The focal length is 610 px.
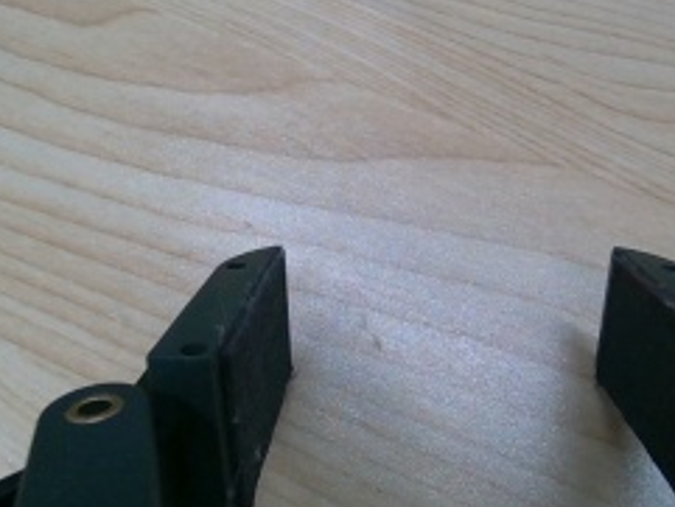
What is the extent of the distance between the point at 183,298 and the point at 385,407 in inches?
1.78

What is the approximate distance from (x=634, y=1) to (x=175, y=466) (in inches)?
6.22

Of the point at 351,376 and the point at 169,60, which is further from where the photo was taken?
the point at 169,60

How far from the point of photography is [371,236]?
126mm

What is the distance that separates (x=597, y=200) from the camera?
0.126 metres

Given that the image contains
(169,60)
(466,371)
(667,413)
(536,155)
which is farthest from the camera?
(169,60)

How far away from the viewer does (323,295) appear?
120 mm

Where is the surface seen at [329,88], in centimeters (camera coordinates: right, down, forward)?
(-0.2, -3.9, 14.8)

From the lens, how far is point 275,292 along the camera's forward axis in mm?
92

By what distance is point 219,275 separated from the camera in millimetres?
89

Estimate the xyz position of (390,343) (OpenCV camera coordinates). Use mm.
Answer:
(10, 17, 114)

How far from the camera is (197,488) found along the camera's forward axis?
2.80 inches

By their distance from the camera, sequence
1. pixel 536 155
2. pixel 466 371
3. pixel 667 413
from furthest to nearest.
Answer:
pixel 536 155, pixel 466 371, pixel 667 413

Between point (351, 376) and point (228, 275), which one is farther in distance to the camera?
point (351, 376)

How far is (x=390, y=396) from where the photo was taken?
10.9 cm

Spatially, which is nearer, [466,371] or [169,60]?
[466,371]

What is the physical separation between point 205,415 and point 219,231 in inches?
2.61

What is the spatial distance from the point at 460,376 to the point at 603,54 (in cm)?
9.2

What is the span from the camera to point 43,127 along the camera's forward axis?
5.83 inches

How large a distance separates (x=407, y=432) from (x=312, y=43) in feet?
0.327

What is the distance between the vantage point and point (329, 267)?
123 millimetres

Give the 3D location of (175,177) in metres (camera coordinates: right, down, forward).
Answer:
(-0.035, -0.016, 0.138)
